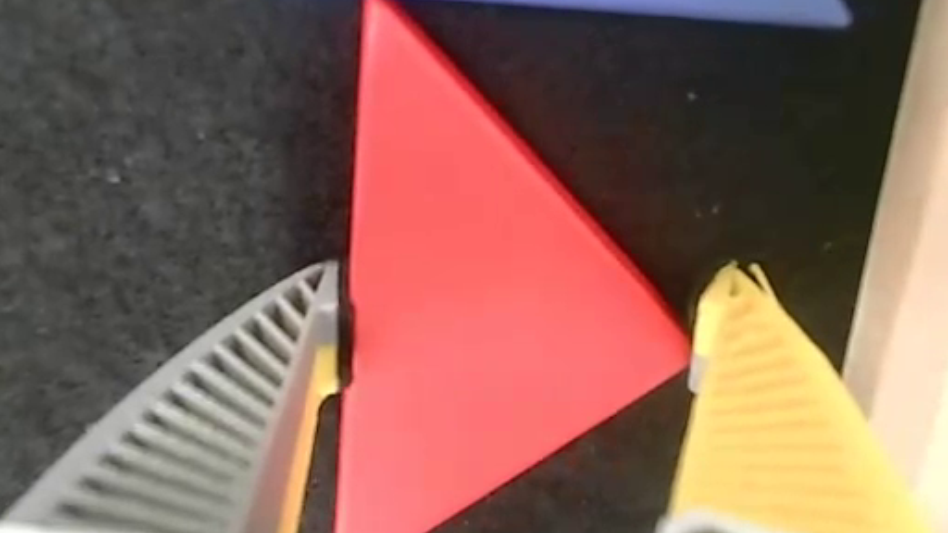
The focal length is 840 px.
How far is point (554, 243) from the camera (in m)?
0.109
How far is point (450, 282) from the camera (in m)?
0.110
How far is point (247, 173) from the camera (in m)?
0.105
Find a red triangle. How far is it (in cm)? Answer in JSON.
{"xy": [508, 330], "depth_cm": 11.3}
